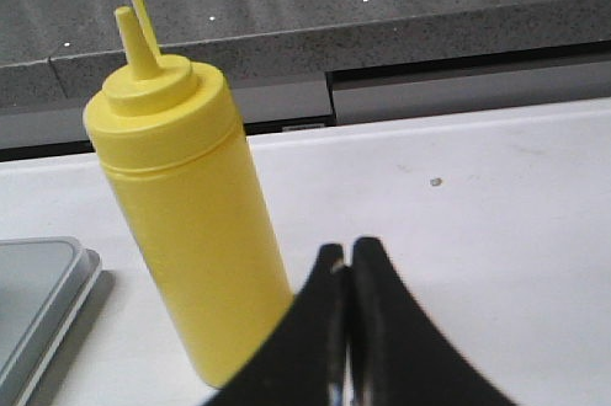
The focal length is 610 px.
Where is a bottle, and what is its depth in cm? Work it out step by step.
Location: (163, 122)
Endpoints: (110, 182), (242, 124)
Size in the image = √((242 − 110)² + (182 − 124)²) = 144 px
Physical size ≈ 5.9 cm
Distance = focal length × physical size ÷ size in the image = 610 × 5.9 ÷ 144 = 25.0 cm
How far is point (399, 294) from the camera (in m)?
0.090
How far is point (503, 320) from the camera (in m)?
0.332
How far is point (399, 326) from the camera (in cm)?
8.1
